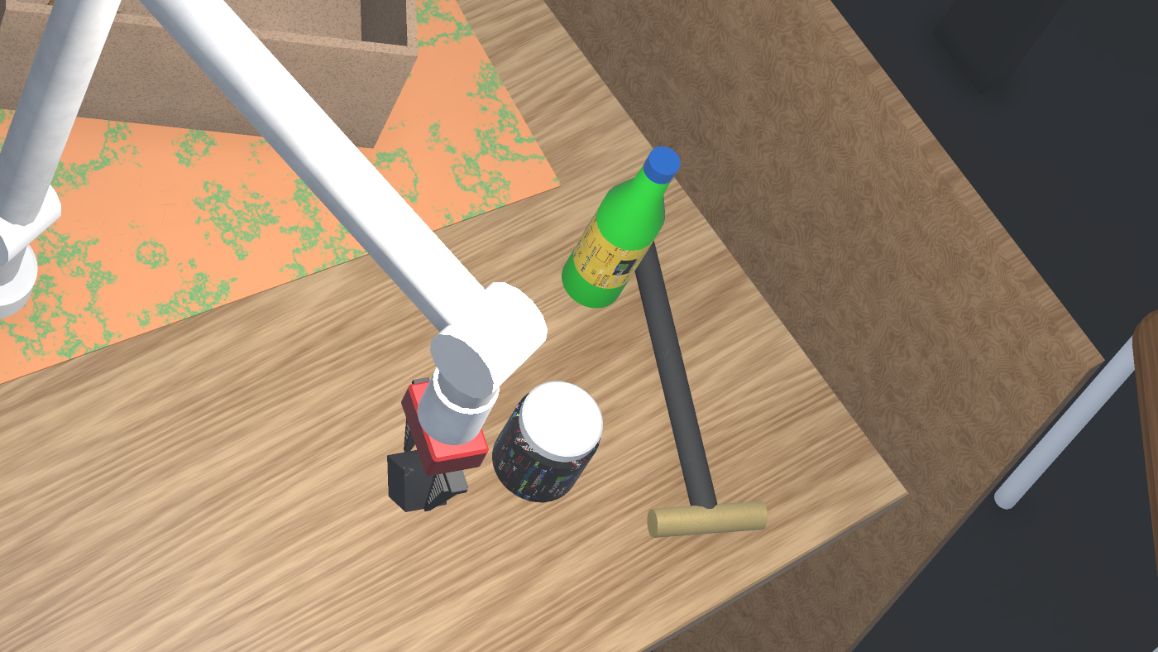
(1) Please tell me the depth of the bottle located at x=620, y=232 as seen from the camera.
Solution: 3.67 meters
(2) Estimate depth: the block located at x=408, y=481.
Solution: 3.32 meters
(3) I need to know: is the hammer located at x=685, y=427 nearer the camera than the point at x=1126, y=226 is?
Solution: yep
(4) Say the depth of the jar located at x=547, y=442.
Solution: 3.59 meters
(5) What's the depth of the point at x=440, y=191 in this frame?
Solution: 3.80 meters
